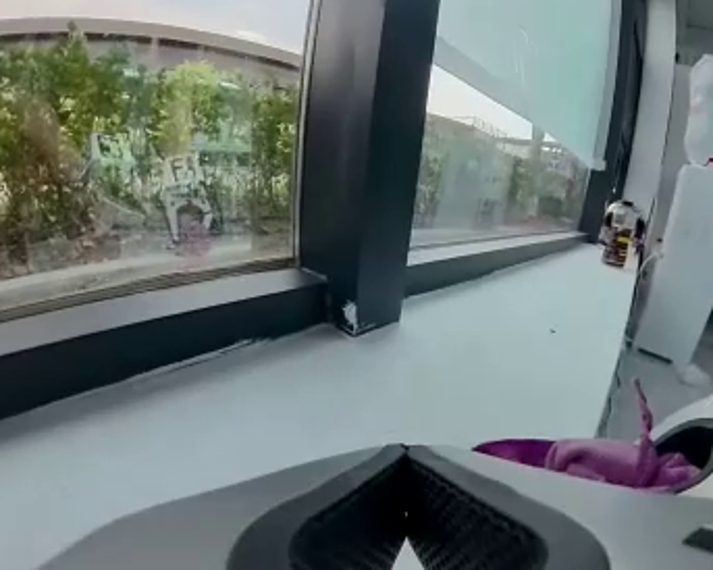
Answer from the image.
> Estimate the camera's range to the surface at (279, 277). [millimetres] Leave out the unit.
353
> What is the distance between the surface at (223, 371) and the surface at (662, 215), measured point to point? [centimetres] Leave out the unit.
284.0
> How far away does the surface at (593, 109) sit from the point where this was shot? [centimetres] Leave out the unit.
112.0
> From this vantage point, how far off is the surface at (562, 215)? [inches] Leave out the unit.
45.8
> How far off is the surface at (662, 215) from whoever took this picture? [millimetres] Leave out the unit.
1683
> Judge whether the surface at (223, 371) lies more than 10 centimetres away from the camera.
yes
